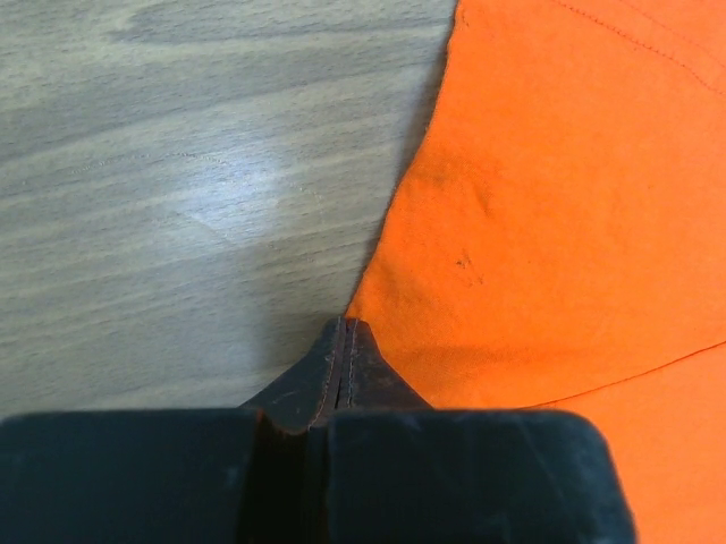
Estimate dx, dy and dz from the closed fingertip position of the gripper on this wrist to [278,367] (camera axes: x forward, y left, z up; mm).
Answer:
(4, 24, -15)

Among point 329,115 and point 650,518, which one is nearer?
point 329,115

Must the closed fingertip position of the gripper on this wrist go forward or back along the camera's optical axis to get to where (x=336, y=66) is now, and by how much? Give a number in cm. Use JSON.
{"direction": "back", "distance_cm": 2.0}

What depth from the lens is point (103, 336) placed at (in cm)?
14.4

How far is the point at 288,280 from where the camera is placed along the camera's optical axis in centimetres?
14.5

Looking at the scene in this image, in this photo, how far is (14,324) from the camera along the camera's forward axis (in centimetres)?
14.0

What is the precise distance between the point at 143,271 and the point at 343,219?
0.065m

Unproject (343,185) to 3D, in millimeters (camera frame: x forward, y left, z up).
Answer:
(139, 7, 29)

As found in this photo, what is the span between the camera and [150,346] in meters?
0.146

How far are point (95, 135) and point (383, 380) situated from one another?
0.361 feet

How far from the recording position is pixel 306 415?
0.234 ft

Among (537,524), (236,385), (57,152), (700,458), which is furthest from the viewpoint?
(700,458)

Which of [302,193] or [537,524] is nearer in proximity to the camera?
[537,524]

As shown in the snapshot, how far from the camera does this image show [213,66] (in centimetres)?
12.6

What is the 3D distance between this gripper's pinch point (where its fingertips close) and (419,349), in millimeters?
26

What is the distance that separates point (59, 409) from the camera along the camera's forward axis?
14.9cm

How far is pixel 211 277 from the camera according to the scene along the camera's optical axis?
0.143 metres

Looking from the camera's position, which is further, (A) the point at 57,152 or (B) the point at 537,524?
(A) the point at 57,152

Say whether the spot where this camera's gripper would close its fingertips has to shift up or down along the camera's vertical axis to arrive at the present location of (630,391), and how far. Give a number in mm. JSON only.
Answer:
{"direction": "down", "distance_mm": 28}

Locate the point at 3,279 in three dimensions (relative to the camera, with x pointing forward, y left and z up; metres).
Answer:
(0.136, 0.112, 0.000)

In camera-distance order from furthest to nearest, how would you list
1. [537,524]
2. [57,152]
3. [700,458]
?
1. [700,458]
2. [57,152]
3. [537,524]

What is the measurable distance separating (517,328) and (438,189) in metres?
0.057

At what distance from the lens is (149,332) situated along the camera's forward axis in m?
0.145

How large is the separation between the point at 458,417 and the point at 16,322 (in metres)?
0.159

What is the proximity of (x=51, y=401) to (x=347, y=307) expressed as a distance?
0.344 feet

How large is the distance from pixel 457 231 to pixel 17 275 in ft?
0.458

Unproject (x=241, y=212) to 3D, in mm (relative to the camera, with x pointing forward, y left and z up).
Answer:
(138, 39, 21)
